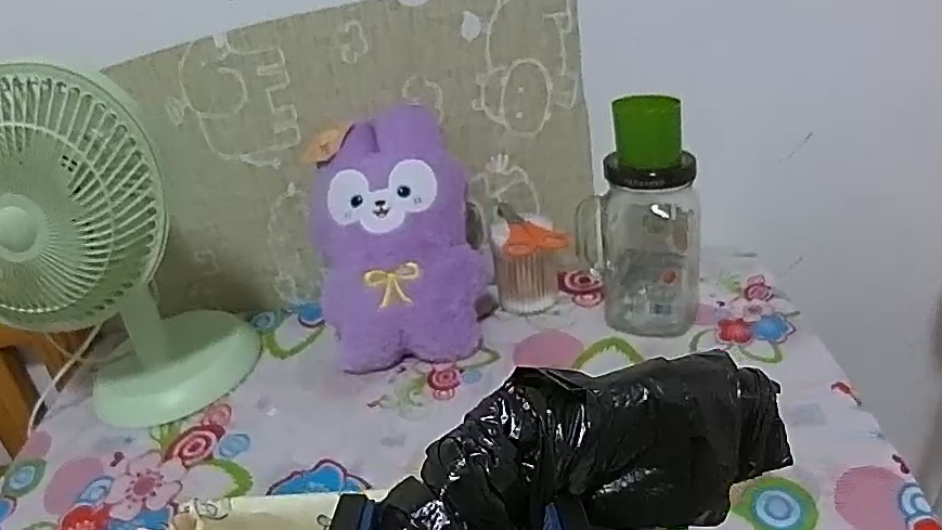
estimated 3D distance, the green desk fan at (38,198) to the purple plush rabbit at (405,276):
27.9 cm
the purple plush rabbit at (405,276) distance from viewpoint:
51.1 cm
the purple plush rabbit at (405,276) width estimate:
12.0 cm
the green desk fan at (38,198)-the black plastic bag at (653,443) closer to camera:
the black plastic bag
